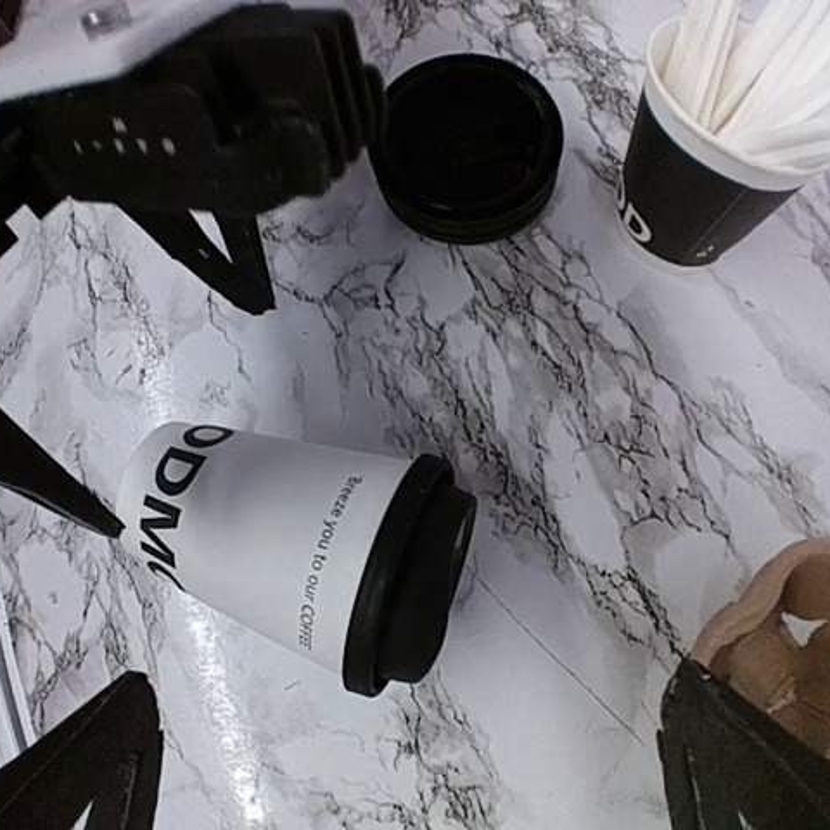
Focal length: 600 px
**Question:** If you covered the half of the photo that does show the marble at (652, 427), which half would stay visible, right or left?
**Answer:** left

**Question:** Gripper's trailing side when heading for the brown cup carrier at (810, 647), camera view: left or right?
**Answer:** left

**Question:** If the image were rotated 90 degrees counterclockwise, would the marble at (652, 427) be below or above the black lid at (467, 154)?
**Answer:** above

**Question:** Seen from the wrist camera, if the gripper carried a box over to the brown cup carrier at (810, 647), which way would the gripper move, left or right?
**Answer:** right

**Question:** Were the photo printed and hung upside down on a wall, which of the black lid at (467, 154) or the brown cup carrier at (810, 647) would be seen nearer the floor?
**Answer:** the black lid

